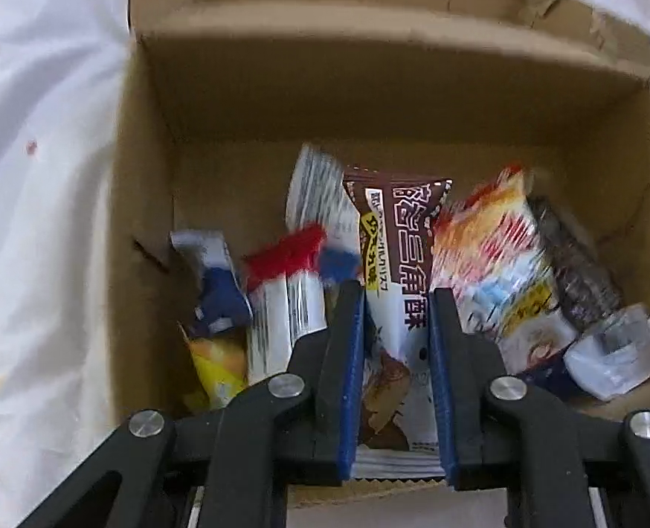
1. From the camera's point of view, is the surface at (266, 313) or the surface at (388, 323) farther away?
The surface at (266, 313)
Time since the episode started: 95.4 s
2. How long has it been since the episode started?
It has been 95.4 s since the episode started.
3. Could you figure out which of the cardboard box at (392, 65) and the point at (394, 228) is farther away?
The cardboard box
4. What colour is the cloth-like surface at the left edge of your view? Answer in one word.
White
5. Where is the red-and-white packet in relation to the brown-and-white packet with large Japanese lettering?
The red-and-white packet is to the left of the brown-and-white packet.
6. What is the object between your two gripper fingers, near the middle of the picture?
It is a brown-and-white snack packet with Japanese writing on it.
